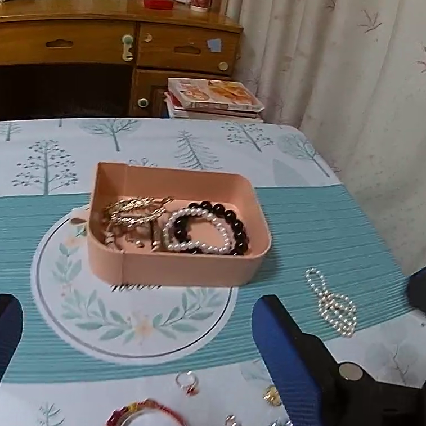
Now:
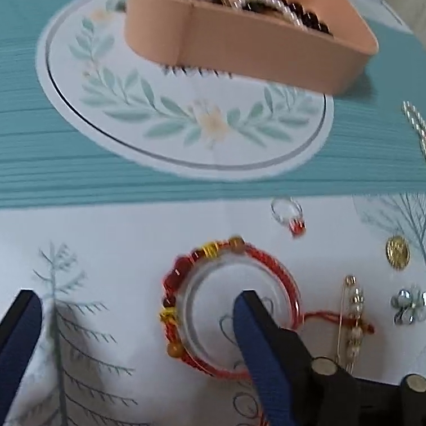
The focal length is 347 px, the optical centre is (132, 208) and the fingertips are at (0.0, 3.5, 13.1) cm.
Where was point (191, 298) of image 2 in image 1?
out of view
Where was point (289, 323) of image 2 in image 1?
out of view
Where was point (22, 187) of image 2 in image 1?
[26, 371]
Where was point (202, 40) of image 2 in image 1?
[136, 270]
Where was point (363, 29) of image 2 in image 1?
[262, 231]
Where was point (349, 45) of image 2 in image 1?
[243, 257]
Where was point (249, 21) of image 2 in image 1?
[165, 257]
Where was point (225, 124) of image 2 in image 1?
[151, 326]
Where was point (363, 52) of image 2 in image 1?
[255, 257]
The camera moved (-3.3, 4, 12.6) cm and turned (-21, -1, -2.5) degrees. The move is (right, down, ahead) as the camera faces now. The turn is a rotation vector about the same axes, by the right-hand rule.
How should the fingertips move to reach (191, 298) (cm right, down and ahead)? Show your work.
Match in image 1: out of view, so can't triangulate
Depth: about 14.0 cm
Right of the camera = (x - centre x) * depth / focal length = (191 - 132) * 14.0 / 347 = 2.4 cm
Down from the camera = (y - centre y) * depth / focal length = (298 - 208) * 14.0 / 347 = 3.6 cm
From the fingertips = (right, down, depth) - fingertips = (2.4, 3.6, 14.0) - (0.0, 3.5, 13.1) = (2.4, 0.1, 0.9) cm
Between the fingers? maybe
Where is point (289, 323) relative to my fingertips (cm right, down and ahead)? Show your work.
Match in image 1: out of view, so can't triangulate
Depth: about 13.8 cm
Right of the camera: about 7.0 cm
Down from the camera: about 5.2 cm
From the fingertips = (right, down, depth) - fingertips = (7.0, 5.2, 13.8) - (0.0, 3.5, 13.1) = (7.0, 1.7, 0.7) cm
Between the fingers? no
